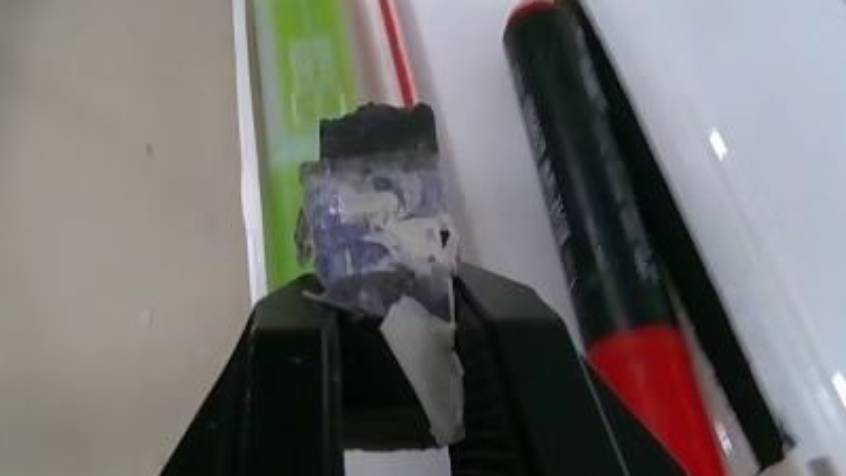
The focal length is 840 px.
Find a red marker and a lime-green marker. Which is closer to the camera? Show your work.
Red marker: pixel (622, 312), depth ≈ 15.4 cm
Lime-green marker: pixel (303, 32), depth ≈ 21.4 cm
Comparison: 15.4 < 21.4
Closer to the camera: red marker
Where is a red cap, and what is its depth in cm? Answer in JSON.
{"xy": [641, 364], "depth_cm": 14.9}
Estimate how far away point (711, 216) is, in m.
0.167
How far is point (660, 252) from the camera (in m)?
0.166
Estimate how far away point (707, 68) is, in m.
0.180
